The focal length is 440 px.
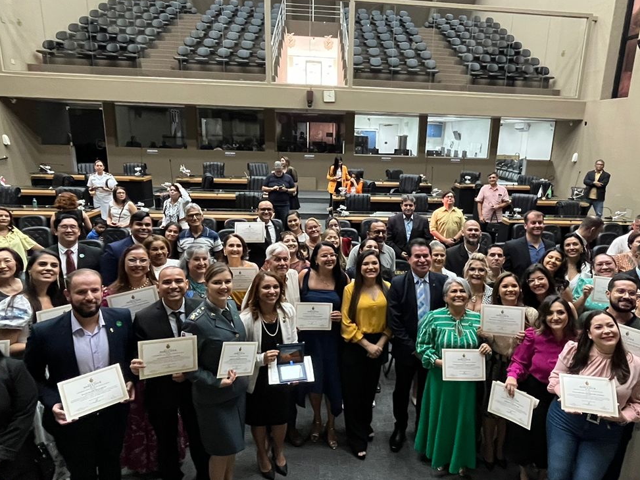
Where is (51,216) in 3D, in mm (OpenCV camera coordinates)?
(-4428, -399, 7896)

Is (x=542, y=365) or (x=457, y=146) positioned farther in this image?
(x=457, y=146)

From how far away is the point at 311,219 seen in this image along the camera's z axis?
5.42 meters

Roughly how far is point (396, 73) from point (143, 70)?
7.01 metres

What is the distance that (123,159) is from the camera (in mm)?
14449

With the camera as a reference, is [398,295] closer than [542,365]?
No

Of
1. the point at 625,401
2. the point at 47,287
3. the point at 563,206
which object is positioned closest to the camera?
the point at 625,401

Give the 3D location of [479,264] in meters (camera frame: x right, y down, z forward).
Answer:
(1.40, 0.22, 3.74)

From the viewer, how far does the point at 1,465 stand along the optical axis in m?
2.38

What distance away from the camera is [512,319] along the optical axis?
10.1ft

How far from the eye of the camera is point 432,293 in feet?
12.0

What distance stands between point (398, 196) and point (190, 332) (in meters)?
7.94

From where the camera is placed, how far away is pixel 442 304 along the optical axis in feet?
12.1

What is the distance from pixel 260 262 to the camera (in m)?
6.53

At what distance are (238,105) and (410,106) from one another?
4788 mm

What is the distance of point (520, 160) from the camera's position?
550 inches

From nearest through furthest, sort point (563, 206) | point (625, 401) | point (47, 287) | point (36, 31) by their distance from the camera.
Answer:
point (625, 401), point (47, 287), point (563, 206), point (36, 31)

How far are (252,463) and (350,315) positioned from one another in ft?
4.88

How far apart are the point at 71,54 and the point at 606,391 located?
14233 millimetres

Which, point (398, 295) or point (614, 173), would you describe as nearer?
point (398, 295)

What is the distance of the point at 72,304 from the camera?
270cm

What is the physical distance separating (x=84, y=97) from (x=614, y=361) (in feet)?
43.8

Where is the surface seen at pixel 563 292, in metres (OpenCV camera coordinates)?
(1.89, 0.40, 3.24)
